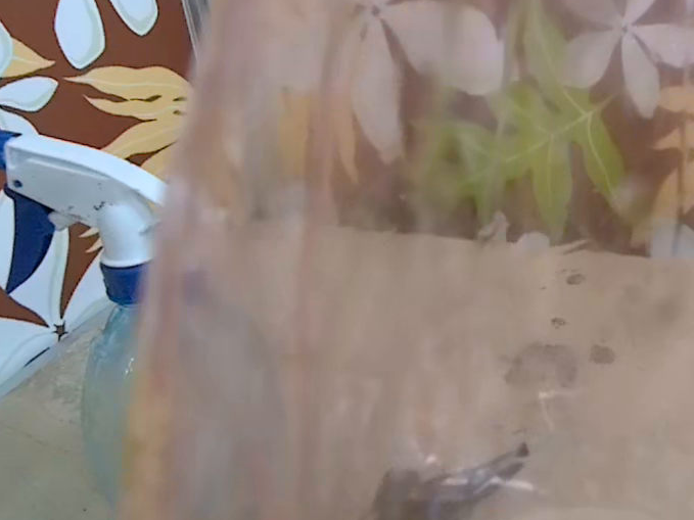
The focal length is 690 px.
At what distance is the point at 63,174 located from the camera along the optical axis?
1.096ft

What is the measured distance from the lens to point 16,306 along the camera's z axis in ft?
1.954

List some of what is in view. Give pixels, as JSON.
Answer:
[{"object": "bottle", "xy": [600, 151]}]

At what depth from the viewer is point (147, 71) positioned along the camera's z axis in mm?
670

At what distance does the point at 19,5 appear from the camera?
0.569 m

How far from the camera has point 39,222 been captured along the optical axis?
0.352 metres

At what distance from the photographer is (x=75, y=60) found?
0.611 meters

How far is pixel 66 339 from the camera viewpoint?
618 mm
